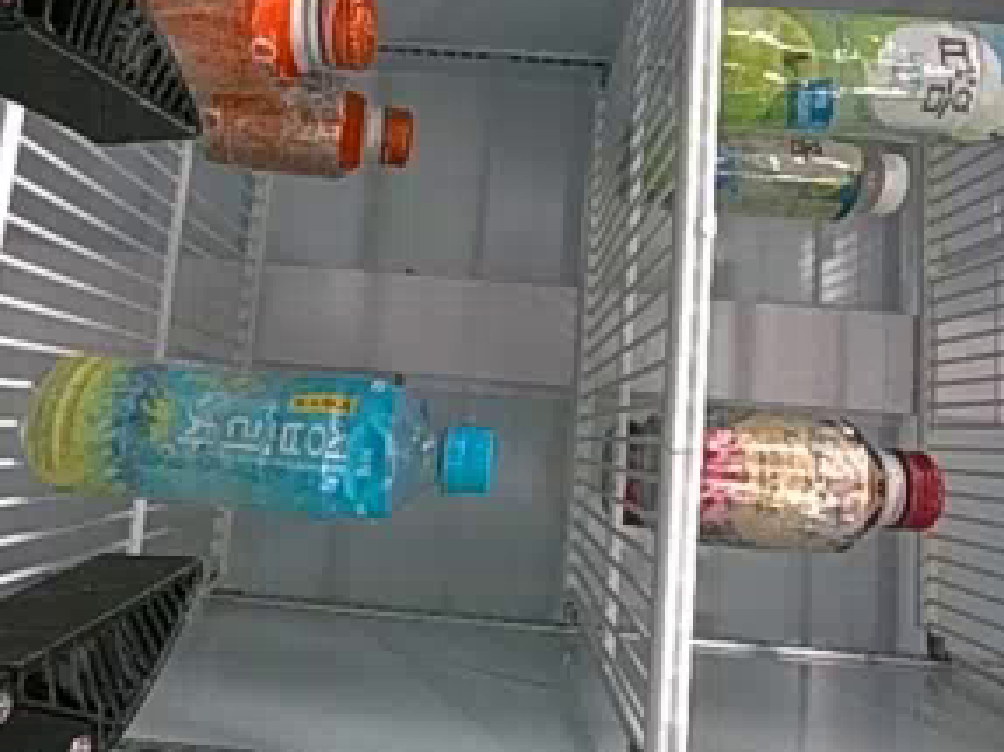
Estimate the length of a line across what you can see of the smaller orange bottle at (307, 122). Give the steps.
Physical size ≈ 4.9 cm
Edge pixels: (307, 92), (307, 173)
Apparent size = 173 − 92 = 81 px
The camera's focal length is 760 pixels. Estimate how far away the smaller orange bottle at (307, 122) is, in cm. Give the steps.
Distance = focal length × physical size / apparent size = 760 × 4.9 / 81 = 46.0 cm
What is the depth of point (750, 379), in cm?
62.6
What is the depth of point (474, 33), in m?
0.610
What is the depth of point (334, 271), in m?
0.647
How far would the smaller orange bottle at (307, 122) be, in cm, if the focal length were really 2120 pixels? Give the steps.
Distance = focal length × physical size / apparent size = 2120 × 4.9 / 81 = 128.2 cm
